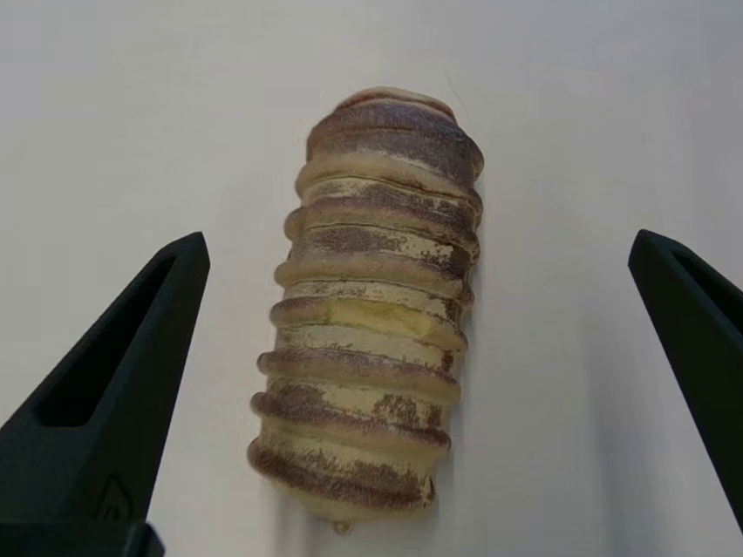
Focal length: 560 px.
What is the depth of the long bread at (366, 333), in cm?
18.4
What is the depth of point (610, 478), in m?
0.192
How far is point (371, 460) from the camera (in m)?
0.158
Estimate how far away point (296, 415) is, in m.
0.158
